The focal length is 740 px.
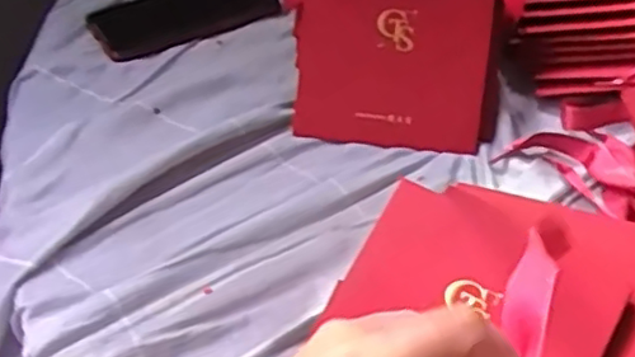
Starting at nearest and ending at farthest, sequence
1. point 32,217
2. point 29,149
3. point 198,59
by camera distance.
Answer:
point 32,217, point 29,149, point 198,59

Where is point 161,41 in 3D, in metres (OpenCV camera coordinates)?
(-0.135, -0.120, 0.651)

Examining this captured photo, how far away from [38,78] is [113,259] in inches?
8.19

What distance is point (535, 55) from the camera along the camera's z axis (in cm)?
60.1

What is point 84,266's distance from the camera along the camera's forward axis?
0.48 m

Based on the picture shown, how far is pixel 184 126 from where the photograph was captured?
1.848ft

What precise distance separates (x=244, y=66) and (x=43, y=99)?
16.1 centimetres

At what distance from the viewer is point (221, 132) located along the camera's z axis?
552 millimetres

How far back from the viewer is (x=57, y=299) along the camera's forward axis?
458 mm

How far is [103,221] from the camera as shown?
19.60 inches

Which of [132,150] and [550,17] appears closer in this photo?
[132,150]

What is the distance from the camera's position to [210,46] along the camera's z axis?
25.68 inches

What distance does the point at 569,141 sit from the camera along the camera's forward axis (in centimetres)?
54.8

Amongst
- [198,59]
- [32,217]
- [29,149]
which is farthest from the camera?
[198,59]

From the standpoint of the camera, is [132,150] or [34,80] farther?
[34,80]

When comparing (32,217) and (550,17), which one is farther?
(550,17)

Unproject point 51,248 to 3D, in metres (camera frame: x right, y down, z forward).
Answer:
(-0.169, 0.044, 0.480)

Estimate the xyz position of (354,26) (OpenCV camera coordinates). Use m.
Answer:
(0.029, -0.117, 0.569)

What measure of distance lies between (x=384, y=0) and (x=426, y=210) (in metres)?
0.20

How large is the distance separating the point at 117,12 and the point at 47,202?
0.22m

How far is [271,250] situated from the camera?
48.6 centimetres

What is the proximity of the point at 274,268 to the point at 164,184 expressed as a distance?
10.5 centimetres

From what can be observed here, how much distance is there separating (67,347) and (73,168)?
153mm
